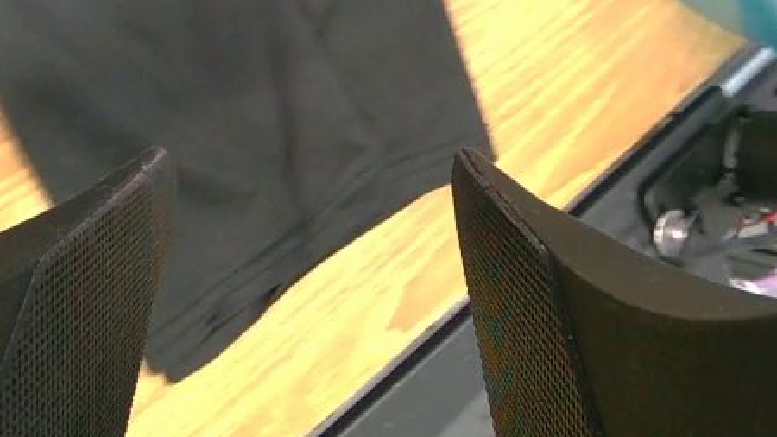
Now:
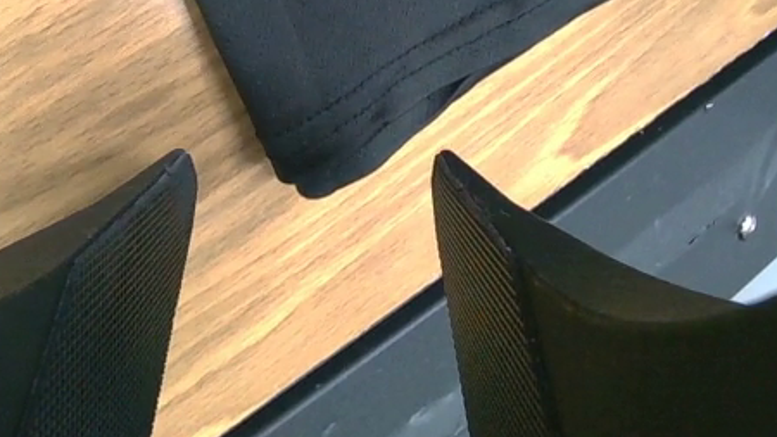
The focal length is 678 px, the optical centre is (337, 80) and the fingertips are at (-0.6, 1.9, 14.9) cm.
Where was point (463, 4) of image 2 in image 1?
[269, 236]
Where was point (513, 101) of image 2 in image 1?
[336, 293]
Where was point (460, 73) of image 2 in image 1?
[272, 284]
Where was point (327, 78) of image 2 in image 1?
[172, 299]
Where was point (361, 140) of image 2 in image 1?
[200, 339]
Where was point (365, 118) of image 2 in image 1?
[202, 323]
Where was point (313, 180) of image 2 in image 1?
[172, 372]
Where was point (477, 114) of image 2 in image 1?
[306, 308]
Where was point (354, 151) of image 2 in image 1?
[196, 347]
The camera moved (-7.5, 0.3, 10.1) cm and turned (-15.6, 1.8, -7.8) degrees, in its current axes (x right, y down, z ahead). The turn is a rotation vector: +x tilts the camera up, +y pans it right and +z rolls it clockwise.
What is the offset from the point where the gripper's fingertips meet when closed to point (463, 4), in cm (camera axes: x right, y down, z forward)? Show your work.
Same point in image 1: (269, 236)
Lens distortion: small
With the camera's turn undone = (269, 236) rotated by (15.6, -1.8, 7.8) degrees = (241, 38)
Parallax in x = 241 - 463 = -222 px
Pixels from centre = 241 - 337 = -96 px
Depth = (focal length * move right - pixels from centre * move ahead) / parallax = (678 * (-7.5) - (-96) * 10.1) / (-222) = (-5085 - (-969.6)) / (-222) = -4115.4 / (-222) = 18.5 cm
Right of the camera = (x - centre x) * depth / focal length = (463 - 337) * 18.5 / 678 = 3.4 cm
Down from the camera = (y - centre y) * depth / focal length = (4 - 80) * 18.5 / 678 = -2.1 cm
Offset = (right, down, depth) - fingertips = (3.4, -2.1, 18.5) - (-0.6, 1.9, 14.9) = (4.0, -4.0, 3.6) cm
Between the fingers? no
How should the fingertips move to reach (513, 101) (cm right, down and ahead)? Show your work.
Same point in image 1: (336, 293)
Lens distortion: small
With the camera's turn undone = (336, 293) rotated by (15.6, -1.8, 7.8) degrees = (300, 99)
Parallax in x = 300 - 513 = -213 px
Pixels from centre = 300 - 337 = -37 px
Depth = (focal length * move right - pixels from centre * move ahead) / parallax = (678 * (-7.5) - (-37) * 10.1) / (-213) = (-5085 - (-373.7)) / (-213) = -4711.3 / (-213) = 22.1 cm
Right of the camera = (x - centre x) * depth / focal length = (513 - 337) * 22.1 / 678 = 5.7 cm
Down from the camera = (y - centre y) * depth / focal length = (101 - 80) * 22.1 / 678 = 0.7 cm
Offset = (right, down, depth) - fingertips = (5.7, 0.7, 22.1) - (-0.6, 1.9, 14.9) = (6.3, -1.2, 7.2) cm
Between the fingers? no
